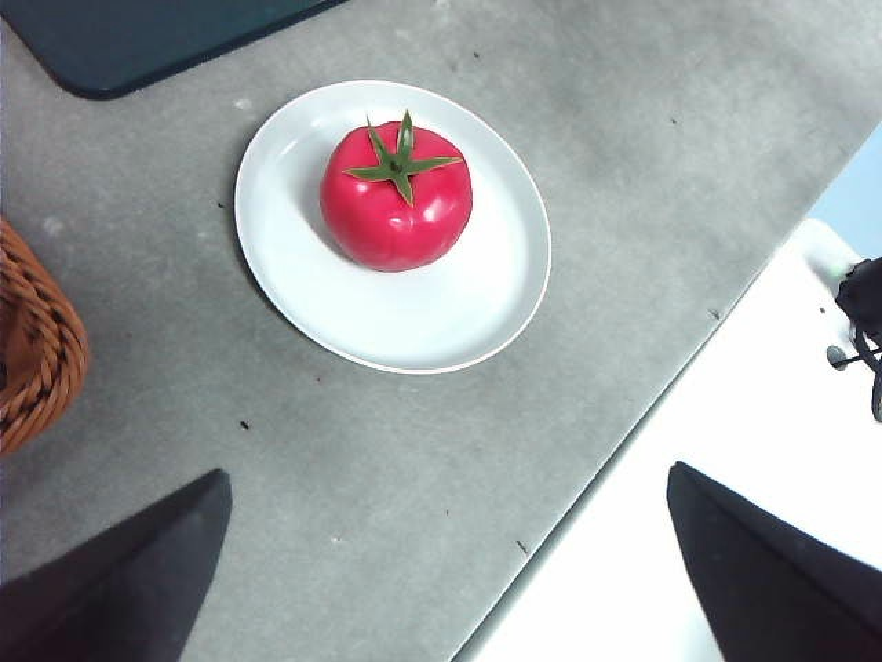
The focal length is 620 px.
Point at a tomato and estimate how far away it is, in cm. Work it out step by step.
Position in the image: (396, 185)
Endpoints: (332, 153), (457, 239)
Span in pixels = sqrt((457 - 332)**2 + (239 - 153)**2) = 152 px
Actual span ~ 7.6 cm
Distance from the camera = focal length * actual span / span in pixels = 620 * 7.6 / 152 = 31.0 cm
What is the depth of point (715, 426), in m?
0.407
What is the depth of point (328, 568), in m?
0.301
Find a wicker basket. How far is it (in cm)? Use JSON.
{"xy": [44, 350], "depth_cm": 23.3}
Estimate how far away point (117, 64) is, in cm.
34.3
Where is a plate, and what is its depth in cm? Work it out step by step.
Position in the image: (443, 316)
Endpoints: (277, 111), (509, 343)
Span in pixels = sqrt((509 - 277)**2 + (343 - 111)**2) = 328 px
Actual span ~ 18.7 cm
Distance from the camera = focal length * actual span / span in pixels = 620 * 18.7 / 328 = 35.3 cm
